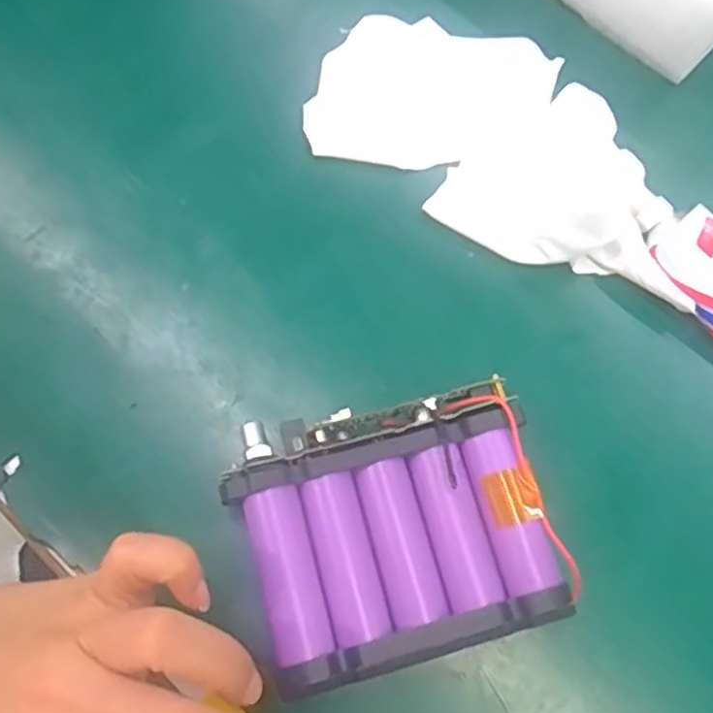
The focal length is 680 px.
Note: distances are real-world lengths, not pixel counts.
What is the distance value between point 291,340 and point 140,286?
0.240 ft

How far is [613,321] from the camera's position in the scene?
0.307m

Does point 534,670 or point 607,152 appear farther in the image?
point 607,152

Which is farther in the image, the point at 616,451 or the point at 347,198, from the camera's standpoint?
the point at 347,198

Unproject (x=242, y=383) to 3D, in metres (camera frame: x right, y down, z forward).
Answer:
(-0.049, 0.012, 0.290)

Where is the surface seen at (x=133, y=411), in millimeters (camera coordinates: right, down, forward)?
(-94, 23, 285)

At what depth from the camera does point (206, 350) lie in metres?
0.294

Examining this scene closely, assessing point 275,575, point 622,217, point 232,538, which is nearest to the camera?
point 275,575

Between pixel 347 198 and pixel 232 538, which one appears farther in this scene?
pixel 347 198

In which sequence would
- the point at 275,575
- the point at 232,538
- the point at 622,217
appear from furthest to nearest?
the point at 622,217 > the point at 232,538 > the point at 275,575

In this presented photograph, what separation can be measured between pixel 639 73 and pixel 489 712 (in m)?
0.312

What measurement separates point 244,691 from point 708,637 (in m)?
0.183

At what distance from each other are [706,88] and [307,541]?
0.305m

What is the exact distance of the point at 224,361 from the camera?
0.964 ft

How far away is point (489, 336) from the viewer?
12.00 inches

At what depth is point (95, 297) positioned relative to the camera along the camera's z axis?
0.300 meters

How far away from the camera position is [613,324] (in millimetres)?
307

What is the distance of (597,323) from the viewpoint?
30.8cm

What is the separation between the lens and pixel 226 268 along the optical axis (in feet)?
1.017

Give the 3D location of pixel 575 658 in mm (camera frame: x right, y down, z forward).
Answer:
(84, 116, 260)

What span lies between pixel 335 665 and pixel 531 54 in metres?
0.294

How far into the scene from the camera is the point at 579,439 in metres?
0.292

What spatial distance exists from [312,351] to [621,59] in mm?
226
